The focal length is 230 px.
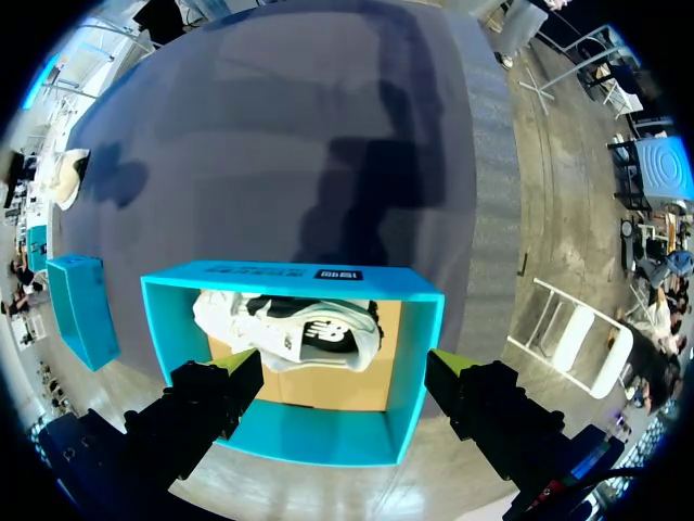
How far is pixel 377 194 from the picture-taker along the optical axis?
1.078 ft

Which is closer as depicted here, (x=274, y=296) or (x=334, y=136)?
(x=274, y=296)

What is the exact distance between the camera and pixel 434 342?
0.712 feet

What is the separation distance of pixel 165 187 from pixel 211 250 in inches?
7.03

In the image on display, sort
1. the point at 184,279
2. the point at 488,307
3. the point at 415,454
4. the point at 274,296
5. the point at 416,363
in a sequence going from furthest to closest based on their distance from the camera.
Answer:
the point at 415,454, the point at 488,307, the point at 274,296, the point at 416,363, the point at 184,279

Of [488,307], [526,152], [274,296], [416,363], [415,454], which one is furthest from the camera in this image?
[415,454]

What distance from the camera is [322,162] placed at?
0.321 m

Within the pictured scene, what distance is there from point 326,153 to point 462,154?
0.730 ft

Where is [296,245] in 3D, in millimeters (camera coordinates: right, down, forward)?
(-74, -30, 343)

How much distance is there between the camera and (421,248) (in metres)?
0.340

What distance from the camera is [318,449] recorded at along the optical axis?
0.951 ft

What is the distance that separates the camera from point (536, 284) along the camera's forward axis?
3.568 ft

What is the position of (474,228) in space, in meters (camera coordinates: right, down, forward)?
(0.213, -0.062, 0.333)

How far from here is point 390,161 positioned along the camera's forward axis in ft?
1.048

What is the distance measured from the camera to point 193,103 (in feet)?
0.976

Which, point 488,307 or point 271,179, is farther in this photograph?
point 488,307

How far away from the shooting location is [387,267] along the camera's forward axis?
0.342 meters

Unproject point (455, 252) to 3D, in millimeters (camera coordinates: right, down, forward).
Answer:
(178, -22, 340)

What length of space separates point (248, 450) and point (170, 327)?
24.0 centimetres

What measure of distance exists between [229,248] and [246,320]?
5.48 inches

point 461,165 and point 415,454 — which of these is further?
point 415,454

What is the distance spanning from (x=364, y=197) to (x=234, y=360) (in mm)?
293

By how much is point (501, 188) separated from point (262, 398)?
61.0 cm
